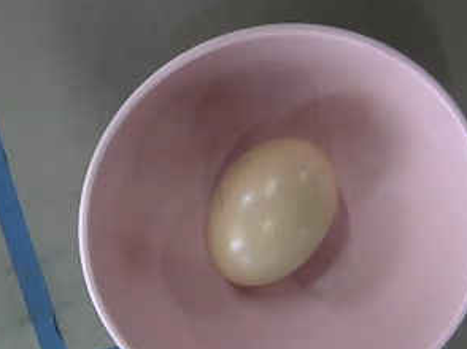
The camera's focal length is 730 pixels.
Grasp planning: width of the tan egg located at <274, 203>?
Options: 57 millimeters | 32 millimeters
57 millimeters
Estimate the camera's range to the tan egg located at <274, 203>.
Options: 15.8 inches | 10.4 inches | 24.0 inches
10.4 inches
